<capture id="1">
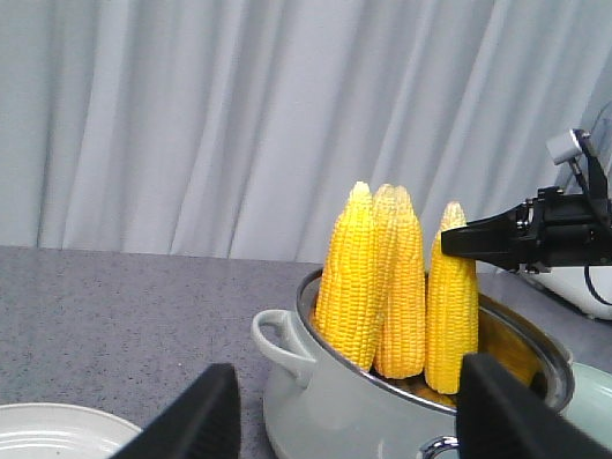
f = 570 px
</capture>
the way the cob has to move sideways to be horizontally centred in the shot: left.
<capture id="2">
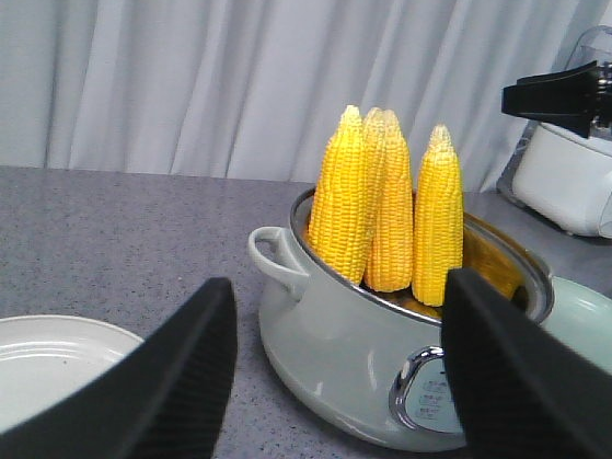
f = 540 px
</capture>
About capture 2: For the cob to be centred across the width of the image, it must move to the left.
